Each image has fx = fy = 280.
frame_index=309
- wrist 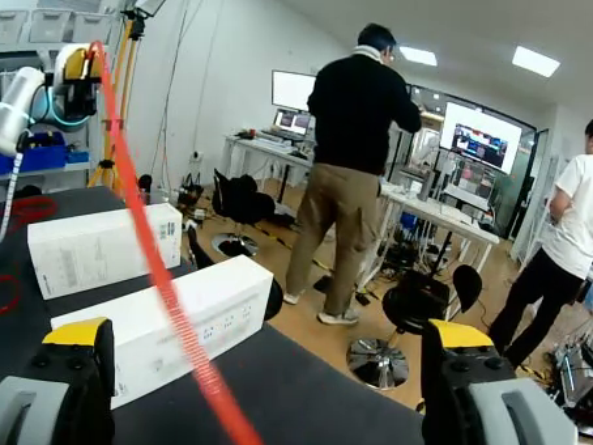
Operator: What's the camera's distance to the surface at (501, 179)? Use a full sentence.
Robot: The estimated depth of the surface at (501, 179) from the camera is 4.43 m.
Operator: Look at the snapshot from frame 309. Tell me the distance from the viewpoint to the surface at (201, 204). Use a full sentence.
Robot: The z-distance from the camera to the surface at (201, 204) is 2.71 m.
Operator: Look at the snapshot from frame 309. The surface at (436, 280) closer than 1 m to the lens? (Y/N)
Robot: N
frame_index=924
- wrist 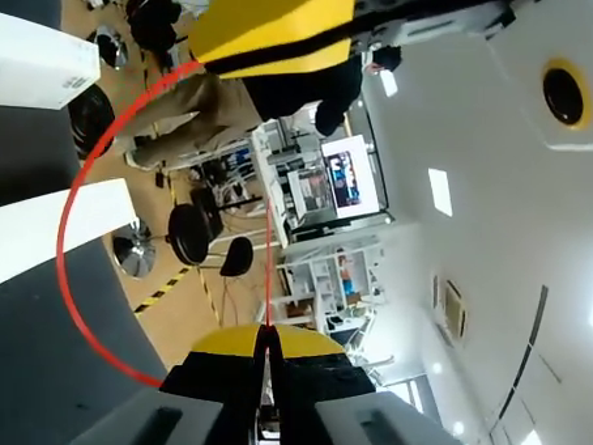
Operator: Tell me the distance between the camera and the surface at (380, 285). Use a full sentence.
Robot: From the look of it, the surface at (380, 285) is 4.78 m from the camera.
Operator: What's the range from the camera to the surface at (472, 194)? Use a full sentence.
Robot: Looking through the camera, the surface at (472, 194) is about 2.48 m away.
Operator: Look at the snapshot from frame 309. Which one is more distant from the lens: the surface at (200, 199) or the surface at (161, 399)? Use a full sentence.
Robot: From the camera's viewpoint, the farther of the surface at (200, 199) and the surface at (161, 399) is the surface at (200, 199).
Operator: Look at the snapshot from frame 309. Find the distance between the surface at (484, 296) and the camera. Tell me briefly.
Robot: The camera depth at the surface at (484, 296) is 2.23 m.
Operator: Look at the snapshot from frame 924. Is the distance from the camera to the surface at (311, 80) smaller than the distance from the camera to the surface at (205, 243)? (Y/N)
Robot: Y
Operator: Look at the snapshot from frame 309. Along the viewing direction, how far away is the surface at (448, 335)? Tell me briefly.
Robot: The camera depth at the surface at (448, 335) is 0.08 m.
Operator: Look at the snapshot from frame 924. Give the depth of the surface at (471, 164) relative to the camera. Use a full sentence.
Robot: The surface at (471, 164) has a depth from the camera of 2.36 m.
